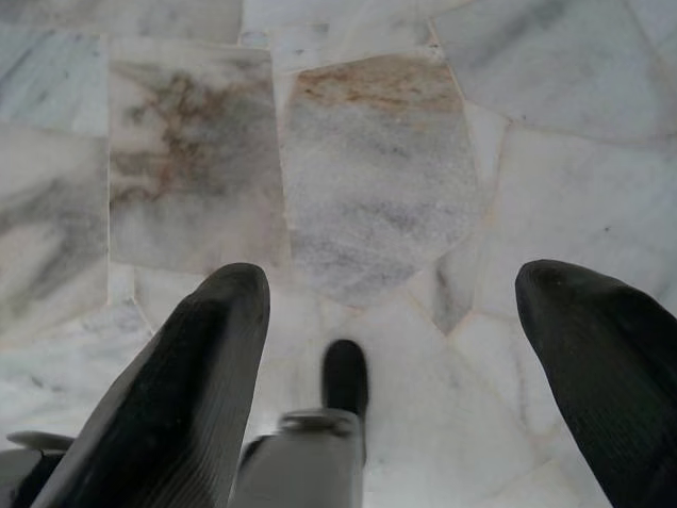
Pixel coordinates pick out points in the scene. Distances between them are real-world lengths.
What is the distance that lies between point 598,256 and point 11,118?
1.08 meters

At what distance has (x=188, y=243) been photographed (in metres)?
0.72

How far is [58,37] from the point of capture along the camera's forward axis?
855mm

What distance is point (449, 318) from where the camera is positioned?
66.1cm

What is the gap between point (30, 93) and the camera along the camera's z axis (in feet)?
2.73

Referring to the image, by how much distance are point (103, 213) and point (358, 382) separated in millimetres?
525

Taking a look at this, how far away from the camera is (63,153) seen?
2.580ft

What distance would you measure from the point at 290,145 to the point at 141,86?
318 millimetres

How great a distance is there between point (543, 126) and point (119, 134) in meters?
0.74

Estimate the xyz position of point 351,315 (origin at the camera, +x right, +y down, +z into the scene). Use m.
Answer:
(0.021, 0.098, 0.676)

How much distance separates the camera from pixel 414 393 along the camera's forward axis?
0.65 m

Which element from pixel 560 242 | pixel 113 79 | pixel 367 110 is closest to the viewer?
pixel 560 242

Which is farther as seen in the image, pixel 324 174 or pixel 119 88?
pixel 119 88

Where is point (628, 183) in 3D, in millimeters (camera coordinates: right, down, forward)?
(461, -111, 676)

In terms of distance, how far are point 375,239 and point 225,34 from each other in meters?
0.48

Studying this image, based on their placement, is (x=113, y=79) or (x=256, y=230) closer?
(x=256, y=230)

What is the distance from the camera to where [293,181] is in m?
0.72

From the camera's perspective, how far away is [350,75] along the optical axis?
748 mm

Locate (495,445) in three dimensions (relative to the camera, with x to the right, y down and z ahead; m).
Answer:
(0.232, 0.283, 0.633)

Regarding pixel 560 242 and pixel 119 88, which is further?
pixel 119 88

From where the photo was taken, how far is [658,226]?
662 mm

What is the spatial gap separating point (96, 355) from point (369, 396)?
1.491 feet

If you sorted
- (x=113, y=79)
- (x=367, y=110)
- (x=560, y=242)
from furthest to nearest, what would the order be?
1. (x=113, y=79)
2. (x=367, y=110)
3. (x=560, y=242)
